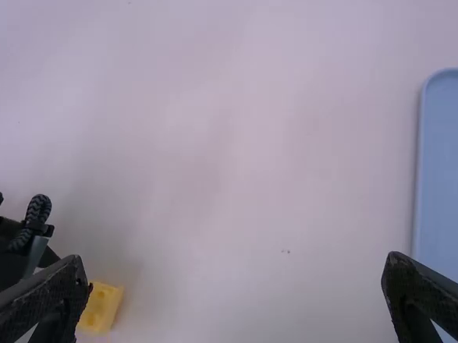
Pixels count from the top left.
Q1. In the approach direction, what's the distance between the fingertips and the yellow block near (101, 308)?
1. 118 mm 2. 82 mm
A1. 2.

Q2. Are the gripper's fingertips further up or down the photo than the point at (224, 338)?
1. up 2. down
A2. 1.

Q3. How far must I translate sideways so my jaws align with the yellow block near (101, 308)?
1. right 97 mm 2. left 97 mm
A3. 2.

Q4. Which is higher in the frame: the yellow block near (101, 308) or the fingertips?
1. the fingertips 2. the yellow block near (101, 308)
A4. 1.

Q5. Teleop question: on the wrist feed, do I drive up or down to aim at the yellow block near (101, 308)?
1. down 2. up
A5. 1.

